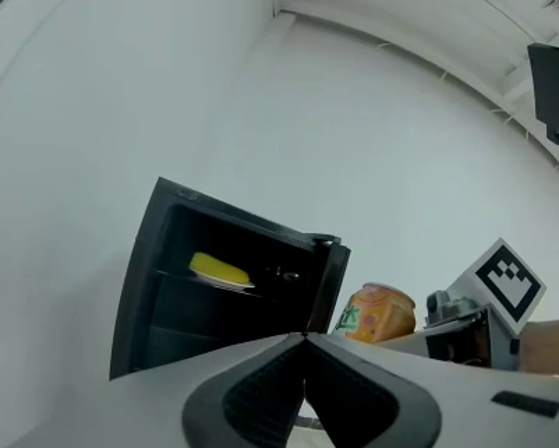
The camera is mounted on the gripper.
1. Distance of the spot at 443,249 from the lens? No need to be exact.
43 in
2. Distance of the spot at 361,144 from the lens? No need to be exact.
46 in
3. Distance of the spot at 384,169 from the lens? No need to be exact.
45 in
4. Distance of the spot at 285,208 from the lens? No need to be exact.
44 in
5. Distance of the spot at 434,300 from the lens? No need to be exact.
7 in
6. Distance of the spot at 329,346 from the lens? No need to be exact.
3 in
